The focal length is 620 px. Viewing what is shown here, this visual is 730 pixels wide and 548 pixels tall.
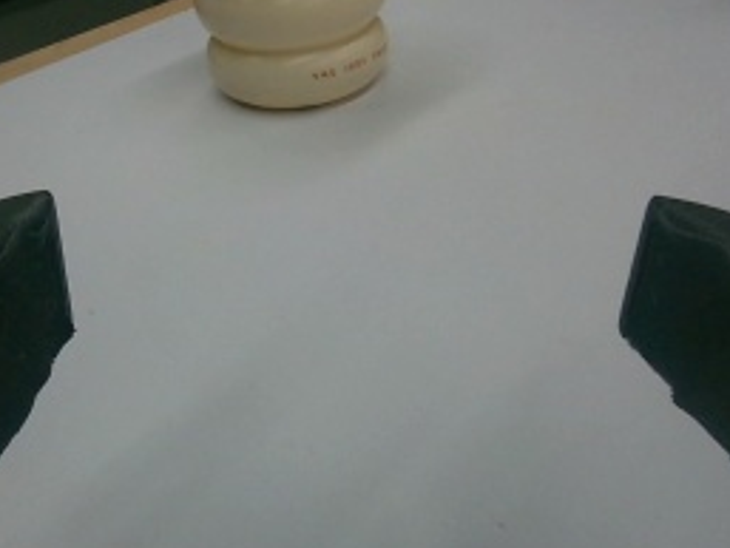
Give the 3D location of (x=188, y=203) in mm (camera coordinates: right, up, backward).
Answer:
(-78, 31, -266)

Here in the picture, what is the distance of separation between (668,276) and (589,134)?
0.744 feet

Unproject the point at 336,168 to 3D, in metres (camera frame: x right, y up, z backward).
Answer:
(-0.014, 0.049, -0.283)

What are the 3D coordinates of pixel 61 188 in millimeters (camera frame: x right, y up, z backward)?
(-146, 41, -281)

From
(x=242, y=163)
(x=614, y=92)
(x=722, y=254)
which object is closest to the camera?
(x=722, y=254)

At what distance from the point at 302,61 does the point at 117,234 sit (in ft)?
0.42

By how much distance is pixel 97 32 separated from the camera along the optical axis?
19.85 inches

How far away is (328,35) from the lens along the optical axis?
29.9 cm

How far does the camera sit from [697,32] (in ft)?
1.25

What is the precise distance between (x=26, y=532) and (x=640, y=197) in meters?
0.24

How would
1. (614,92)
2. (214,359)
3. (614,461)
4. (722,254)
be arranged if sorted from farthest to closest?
1. (614,92)
2. (214,359)
3. (614,461)
4. (722,254)

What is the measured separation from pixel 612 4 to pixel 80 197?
36.5 centimetres

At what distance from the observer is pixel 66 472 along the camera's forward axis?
166 mm

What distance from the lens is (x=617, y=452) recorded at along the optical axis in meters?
0.17

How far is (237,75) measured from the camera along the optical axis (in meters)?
0.31

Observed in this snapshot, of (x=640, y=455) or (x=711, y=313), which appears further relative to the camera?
(x=640, y=455)

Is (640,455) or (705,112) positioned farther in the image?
(705,112)

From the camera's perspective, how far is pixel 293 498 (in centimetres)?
16.1

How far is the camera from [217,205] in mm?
264

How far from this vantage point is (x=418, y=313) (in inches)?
8.29

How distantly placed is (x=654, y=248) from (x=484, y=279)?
0.437 feet

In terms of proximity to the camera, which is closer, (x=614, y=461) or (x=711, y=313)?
(x=711, y=313)

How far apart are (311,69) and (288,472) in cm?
21.0
